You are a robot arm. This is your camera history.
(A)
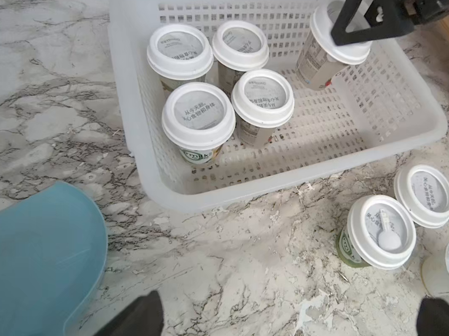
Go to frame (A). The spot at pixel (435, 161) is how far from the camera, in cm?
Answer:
Roughly 39.1 centimeters.
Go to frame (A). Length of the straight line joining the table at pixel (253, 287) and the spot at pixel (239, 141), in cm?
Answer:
Roughly 16.4 centimeters.
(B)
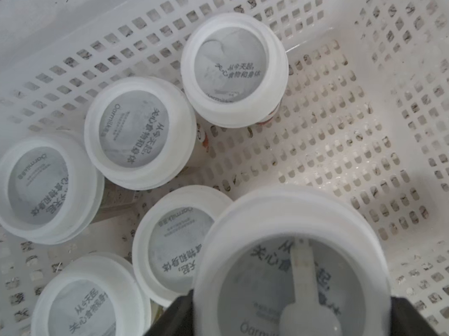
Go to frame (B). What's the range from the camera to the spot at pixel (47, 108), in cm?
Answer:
Roughly 23.6 centimeters.
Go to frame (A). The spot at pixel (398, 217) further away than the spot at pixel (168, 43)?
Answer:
No.
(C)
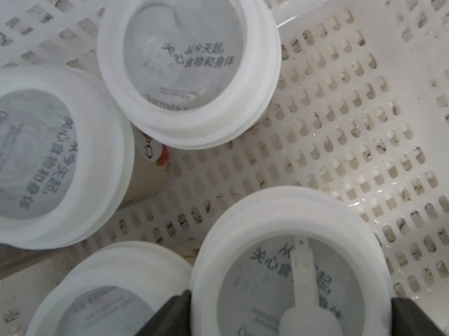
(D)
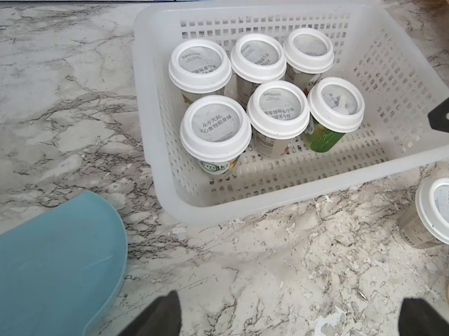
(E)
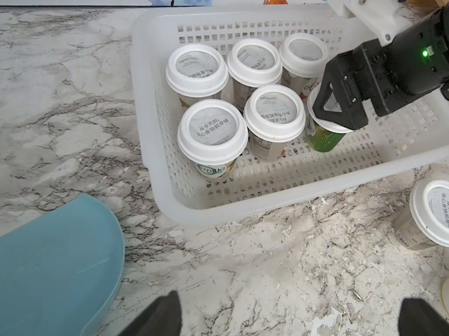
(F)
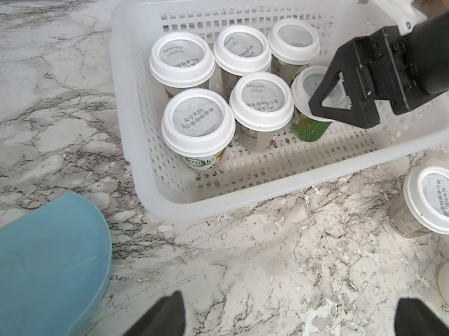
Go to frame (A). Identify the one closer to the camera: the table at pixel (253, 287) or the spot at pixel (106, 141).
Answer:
The table at pixel (253, 287).
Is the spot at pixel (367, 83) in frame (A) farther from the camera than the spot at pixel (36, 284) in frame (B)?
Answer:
Yes.
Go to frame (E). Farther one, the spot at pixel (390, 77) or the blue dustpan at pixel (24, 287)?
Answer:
The blue dustpan at pixel (24, 287).
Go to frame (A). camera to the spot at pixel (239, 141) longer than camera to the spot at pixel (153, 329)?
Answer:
Yes.
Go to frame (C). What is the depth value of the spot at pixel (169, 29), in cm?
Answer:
Roughly 11.8 centimeters.
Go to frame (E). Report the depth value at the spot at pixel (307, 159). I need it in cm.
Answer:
Roughly 38.5 centimeters.
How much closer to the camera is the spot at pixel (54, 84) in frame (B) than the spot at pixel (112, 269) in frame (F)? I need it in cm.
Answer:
9.6 centimeters.
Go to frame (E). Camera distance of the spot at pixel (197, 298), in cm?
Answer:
Roughly 30.9 centimeters.
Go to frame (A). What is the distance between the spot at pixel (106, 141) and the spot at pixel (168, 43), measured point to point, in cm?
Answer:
Roughly 12.7 centimeters.
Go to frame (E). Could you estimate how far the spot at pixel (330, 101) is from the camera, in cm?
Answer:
Roughly 28.0 centimeters.
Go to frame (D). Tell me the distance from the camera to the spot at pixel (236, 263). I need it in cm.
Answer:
Roughly 31.8 centimeters.
